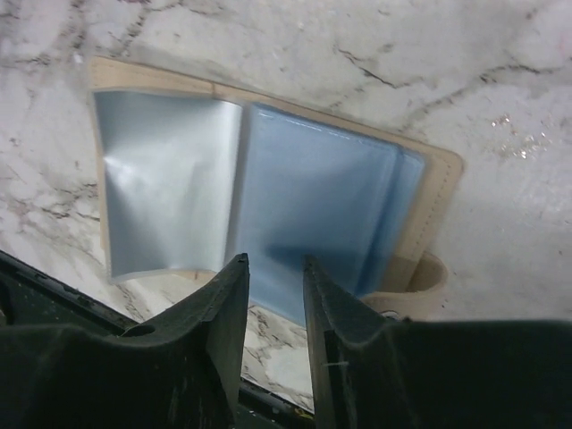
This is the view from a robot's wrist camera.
Guess how far the point at (191, 239) is from the lens. In centimetres, please. Just the number.
Answer:
17.4
Need depth of the point at (217, 401) from the camera. In centimetres, please. Just the number.
Answer:
8.1
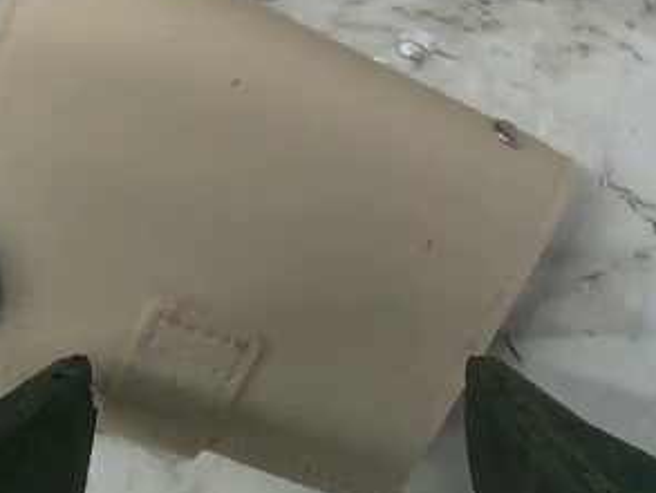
Guess how far the point at (563, 182) is from the lens. In centimetres, please. Just the number.
Answer:
14.8
Need depth of the point at (354, 211) from the camera. In centimetres, please. Just the number.
Answer:
14.5
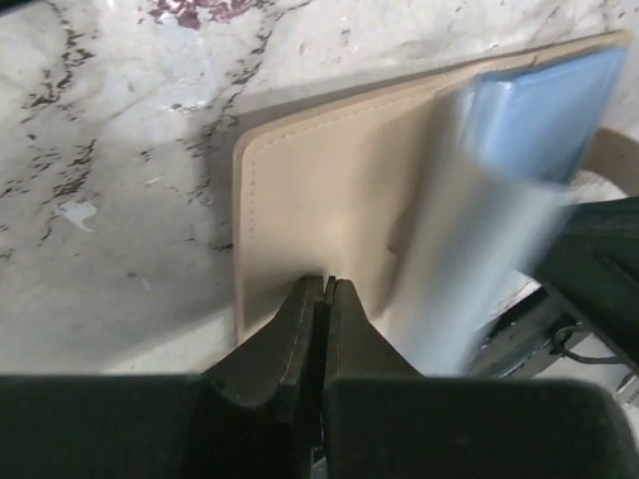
Guess how far the point at (304, 81) is from the lens. In centimetres, please. Just the number.
Answer:
11.3
Need depth of the point at (597, 182) from the camera. In centimetres, please. Just the number.
Answer:
24.2
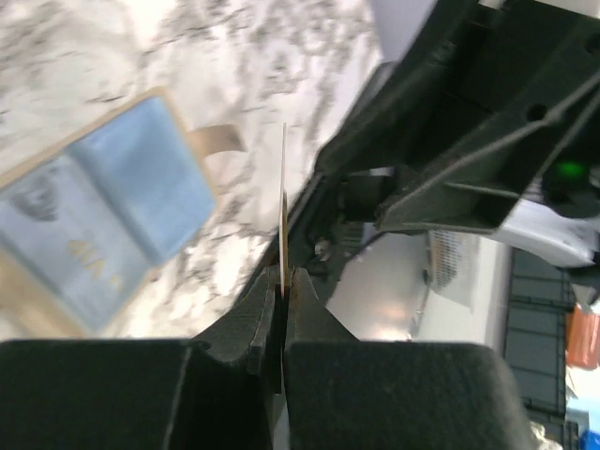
Guess how far the point at (466, 66) is from the lens. In centimetres, please. Just the number.
Answer:
19.3
Need depth of the point at (510, 349) from the camera. In centimetres, please. Just the number.
Answer:
217.1
